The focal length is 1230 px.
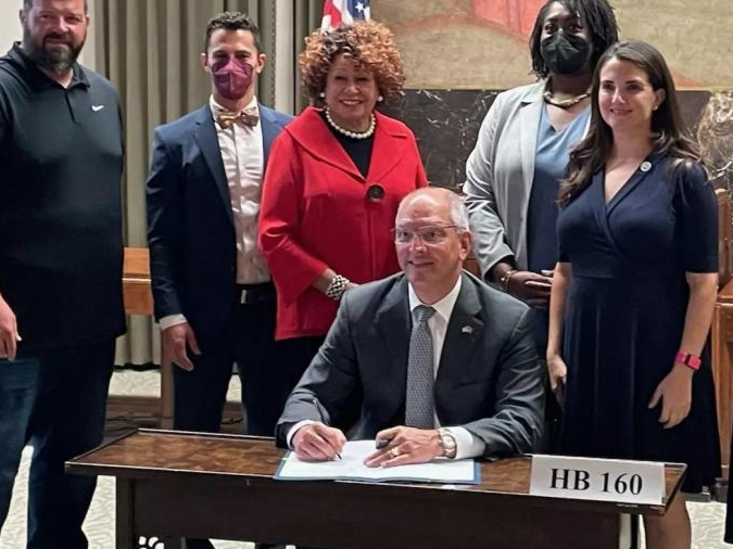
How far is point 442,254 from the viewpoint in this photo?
268 centimetres

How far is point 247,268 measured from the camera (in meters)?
3.37

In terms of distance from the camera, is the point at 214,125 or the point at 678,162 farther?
the point at 214,125

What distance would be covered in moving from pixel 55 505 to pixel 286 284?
865mm

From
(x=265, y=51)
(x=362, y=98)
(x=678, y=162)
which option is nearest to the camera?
(x=678, y=162)

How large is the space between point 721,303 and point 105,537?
2.32 m

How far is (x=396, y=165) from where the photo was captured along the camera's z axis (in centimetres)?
323

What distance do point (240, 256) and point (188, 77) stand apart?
3.39m

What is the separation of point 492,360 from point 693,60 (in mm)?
3831

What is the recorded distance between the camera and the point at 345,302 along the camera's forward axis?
2.81 meters

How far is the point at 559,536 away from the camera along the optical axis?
2282 millimetres

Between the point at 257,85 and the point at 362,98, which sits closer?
the point at 362,98

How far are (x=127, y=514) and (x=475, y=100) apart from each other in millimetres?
4220

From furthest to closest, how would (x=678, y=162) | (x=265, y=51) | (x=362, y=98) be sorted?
(x=265, y=51) → (x=362, y=98) → (x=678, y=162)

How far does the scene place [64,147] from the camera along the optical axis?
10.2ft

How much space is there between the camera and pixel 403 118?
6.47 m

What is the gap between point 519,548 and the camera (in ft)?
7.57

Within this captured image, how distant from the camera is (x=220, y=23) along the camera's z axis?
11.0 feet

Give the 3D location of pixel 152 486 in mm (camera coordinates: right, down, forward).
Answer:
(-436, 434, 2526)

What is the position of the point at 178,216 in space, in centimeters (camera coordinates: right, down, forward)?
(-51, -16, 338)

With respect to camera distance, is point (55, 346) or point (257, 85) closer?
point (55, 346)

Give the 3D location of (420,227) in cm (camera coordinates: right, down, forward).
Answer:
(12, -10, 267)

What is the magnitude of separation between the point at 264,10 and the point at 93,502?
2.96 metres
